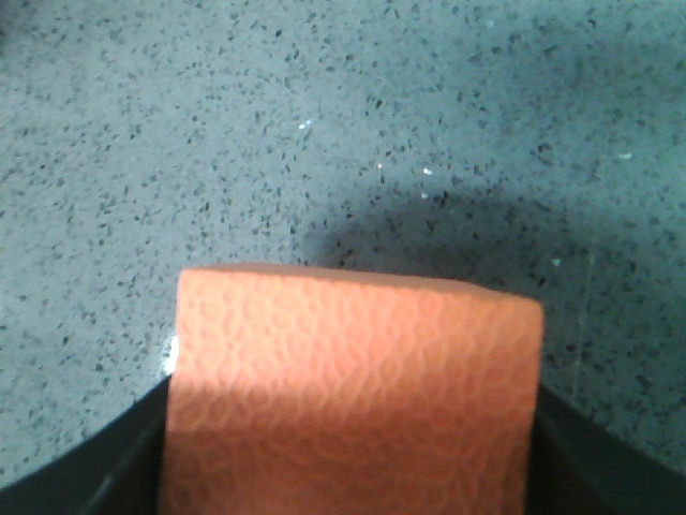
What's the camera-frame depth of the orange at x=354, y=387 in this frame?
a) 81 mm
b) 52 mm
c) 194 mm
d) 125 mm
a
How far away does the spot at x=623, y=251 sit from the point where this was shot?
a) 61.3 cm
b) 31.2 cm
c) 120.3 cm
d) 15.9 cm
d
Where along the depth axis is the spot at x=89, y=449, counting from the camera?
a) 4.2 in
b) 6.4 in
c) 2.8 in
c
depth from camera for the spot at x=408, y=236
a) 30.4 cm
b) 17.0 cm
b
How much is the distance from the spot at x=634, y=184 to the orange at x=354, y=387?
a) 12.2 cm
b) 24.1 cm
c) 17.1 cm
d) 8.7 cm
a
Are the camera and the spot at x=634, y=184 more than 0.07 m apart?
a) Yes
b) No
a
